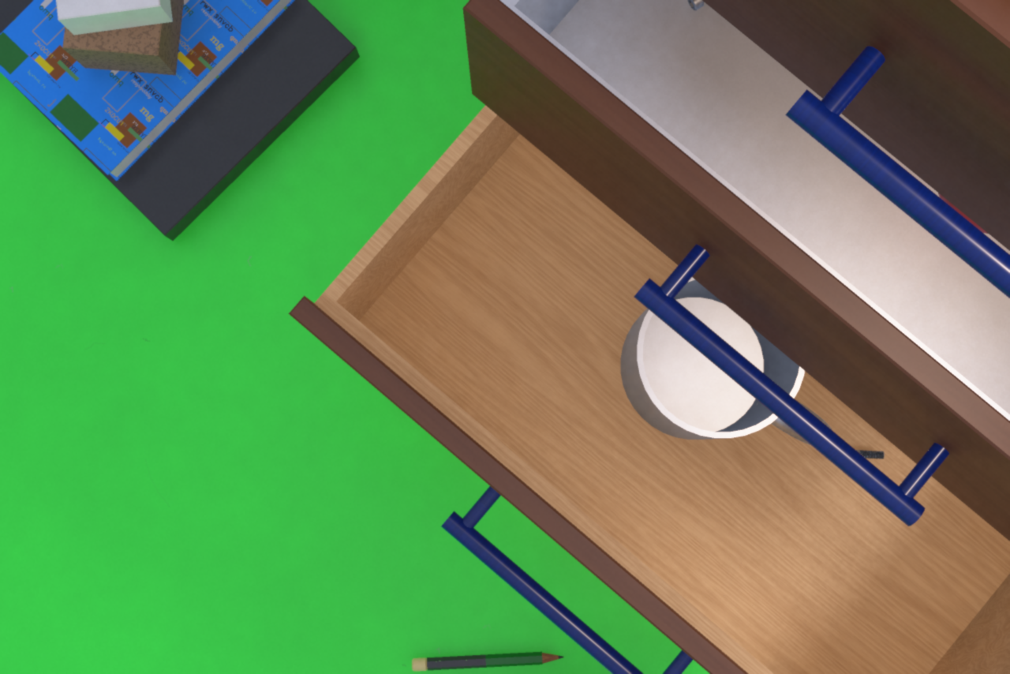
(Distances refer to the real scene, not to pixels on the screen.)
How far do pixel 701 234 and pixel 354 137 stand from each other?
1.443 feet

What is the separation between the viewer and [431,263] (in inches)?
30.46

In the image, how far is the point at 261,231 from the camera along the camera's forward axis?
926 mm

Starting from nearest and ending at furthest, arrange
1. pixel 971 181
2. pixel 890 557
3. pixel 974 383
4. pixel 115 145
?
pixel 971 181 < pixel 974 383 < pixel 890 557 < pixel 115 145

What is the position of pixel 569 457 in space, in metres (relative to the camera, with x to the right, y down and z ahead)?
(0.038, 0.071, 0.763)

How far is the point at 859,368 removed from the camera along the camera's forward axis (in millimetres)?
548

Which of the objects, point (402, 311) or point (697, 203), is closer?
point (697, 203)

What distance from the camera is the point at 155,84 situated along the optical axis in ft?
2.919

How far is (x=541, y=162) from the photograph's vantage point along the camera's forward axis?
2.554 feet

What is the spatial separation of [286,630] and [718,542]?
322mm

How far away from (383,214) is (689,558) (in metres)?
0.336

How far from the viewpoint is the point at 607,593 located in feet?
2.963

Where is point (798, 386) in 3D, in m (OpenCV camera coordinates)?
(0.150, 0.025, 0.665)

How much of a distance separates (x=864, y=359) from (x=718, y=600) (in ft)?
0.881

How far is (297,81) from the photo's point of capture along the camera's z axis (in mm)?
911

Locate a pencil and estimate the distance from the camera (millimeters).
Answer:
(482, 660), 891 millimeters

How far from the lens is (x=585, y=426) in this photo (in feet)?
2.509

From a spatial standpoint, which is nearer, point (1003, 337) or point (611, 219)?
point (1003, 337)
